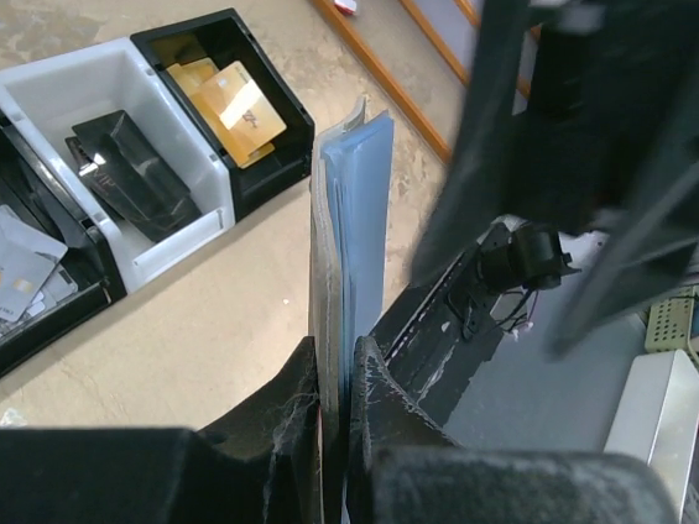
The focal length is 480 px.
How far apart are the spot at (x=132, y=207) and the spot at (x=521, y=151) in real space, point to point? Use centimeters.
They're about 35.3 cm apart.
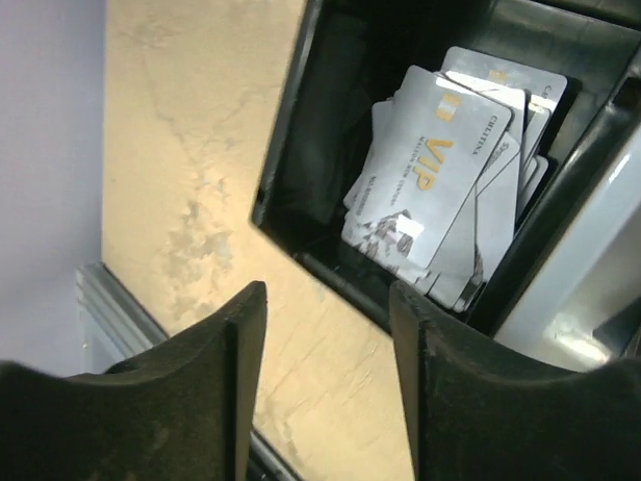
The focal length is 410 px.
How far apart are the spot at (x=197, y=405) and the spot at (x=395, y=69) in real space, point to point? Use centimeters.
They're about 18.2 cm apart.
